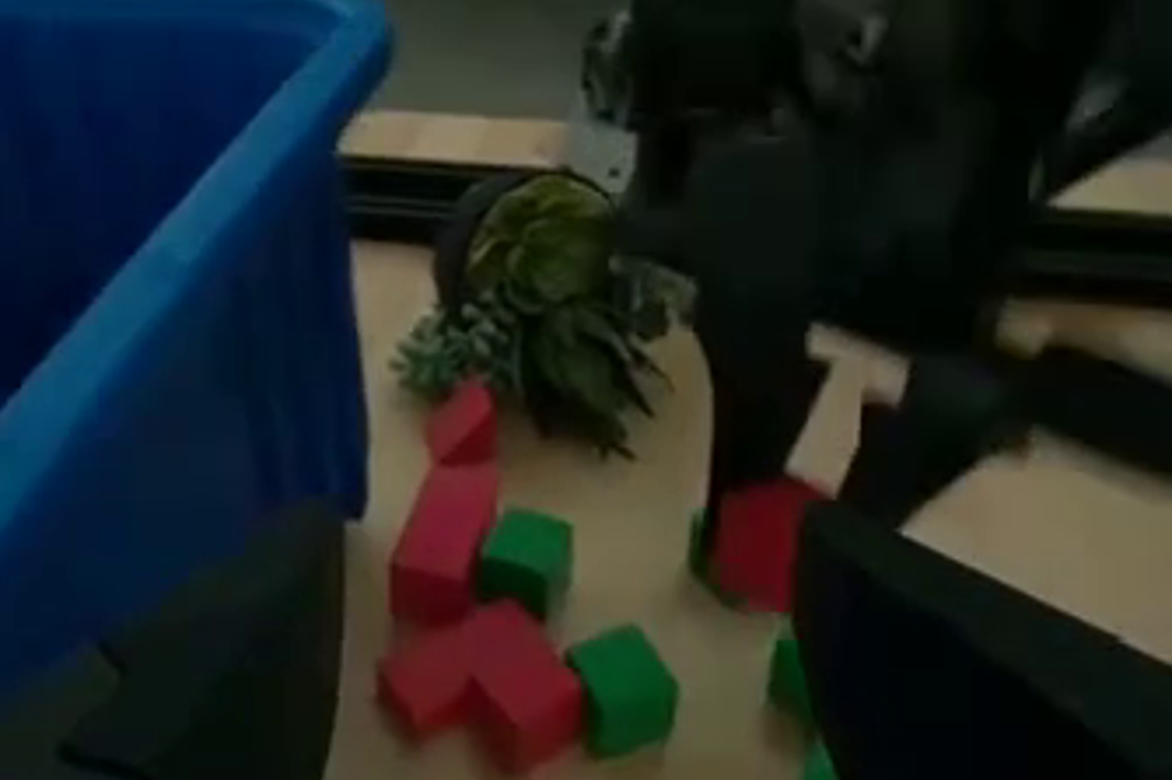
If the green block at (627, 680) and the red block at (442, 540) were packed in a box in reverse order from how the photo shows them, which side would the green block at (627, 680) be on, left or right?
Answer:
Left
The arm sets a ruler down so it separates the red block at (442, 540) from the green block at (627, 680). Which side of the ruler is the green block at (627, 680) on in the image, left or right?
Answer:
Right
